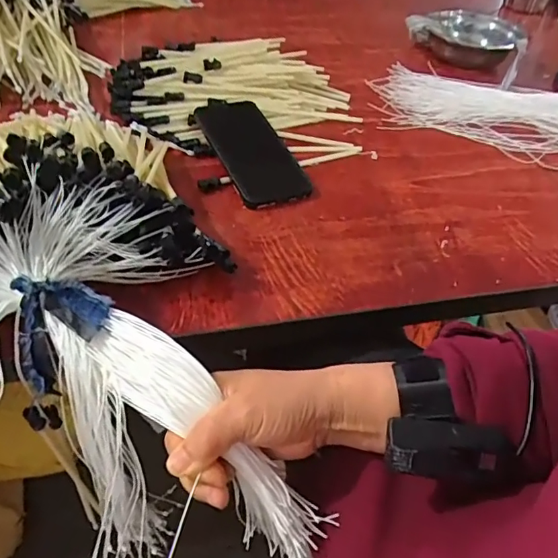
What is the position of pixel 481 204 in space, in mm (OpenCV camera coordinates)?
(219, -81, 530)

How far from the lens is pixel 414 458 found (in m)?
0.290

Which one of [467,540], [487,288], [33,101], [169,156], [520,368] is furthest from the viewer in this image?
[33,101]

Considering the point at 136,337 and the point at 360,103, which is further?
the point at 360,103

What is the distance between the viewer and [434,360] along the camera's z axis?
34.7 cm

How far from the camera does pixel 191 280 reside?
0.421 meters

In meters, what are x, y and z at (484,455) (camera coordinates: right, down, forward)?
(0.122, 0.105, 0.293)

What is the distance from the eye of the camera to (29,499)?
849 millimetres

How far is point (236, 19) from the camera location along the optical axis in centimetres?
93.2

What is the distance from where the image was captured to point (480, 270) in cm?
46.1

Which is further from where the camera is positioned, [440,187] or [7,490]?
[7,490]

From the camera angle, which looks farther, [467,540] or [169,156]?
[169,156]

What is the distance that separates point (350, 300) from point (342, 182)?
17.6cm

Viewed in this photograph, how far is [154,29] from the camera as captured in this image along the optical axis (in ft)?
2.681

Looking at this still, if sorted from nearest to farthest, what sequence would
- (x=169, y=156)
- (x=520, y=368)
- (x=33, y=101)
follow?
1. (x=520, y=368)
2. (x=169, y=156)
3. (x=33, y=101)

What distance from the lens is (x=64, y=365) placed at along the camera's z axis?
1.091 ft

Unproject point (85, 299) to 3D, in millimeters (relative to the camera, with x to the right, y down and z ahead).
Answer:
(-132, 14, 334)

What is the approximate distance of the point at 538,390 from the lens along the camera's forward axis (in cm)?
33.2

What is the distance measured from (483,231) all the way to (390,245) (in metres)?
0.104

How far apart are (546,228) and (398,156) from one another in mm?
181

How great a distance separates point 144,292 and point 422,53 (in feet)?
2.260

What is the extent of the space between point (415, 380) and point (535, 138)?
1.524 feet

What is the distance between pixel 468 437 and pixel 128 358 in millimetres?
218
